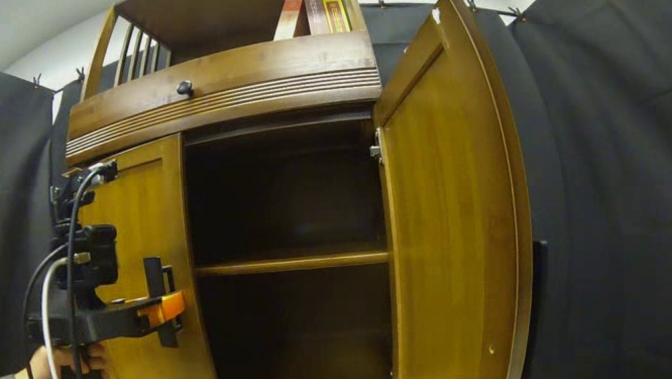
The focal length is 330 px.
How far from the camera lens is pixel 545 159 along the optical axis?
3.075 ft

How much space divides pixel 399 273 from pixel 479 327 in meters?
0.23

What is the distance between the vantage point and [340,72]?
1.532 ft

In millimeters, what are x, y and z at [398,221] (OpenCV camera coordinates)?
(78, 44, 396)

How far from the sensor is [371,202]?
85.4 centimetres

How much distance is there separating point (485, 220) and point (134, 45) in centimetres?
103.1

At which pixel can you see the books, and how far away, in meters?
(311, 13), 0.667 meters

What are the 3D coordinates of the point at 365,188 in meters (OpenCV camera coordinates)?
(0.079, -0.005, 0.860)

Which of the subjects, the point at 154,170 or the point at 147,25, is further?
the point at 147,25

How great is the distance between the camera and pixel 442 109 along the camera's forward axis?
8.90 inches

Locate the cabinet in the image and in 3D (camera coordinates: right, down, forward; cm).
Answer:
(230, 86), at (-16.1, -19.5, 47.8)

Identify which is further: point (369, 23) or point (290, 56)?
point (369, 23)

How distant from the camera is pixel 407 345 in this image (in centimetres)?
36.1

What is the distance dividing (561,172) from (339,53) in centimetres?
89.3

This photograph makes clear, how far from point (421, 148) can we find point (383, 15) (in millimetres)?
1090

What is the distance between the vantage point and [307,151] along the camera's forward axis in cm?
69.7

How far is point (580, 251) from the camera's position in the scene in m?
0.86

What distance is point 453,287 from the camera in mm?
226

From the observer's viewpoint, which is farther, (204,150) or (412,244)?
(204,150)
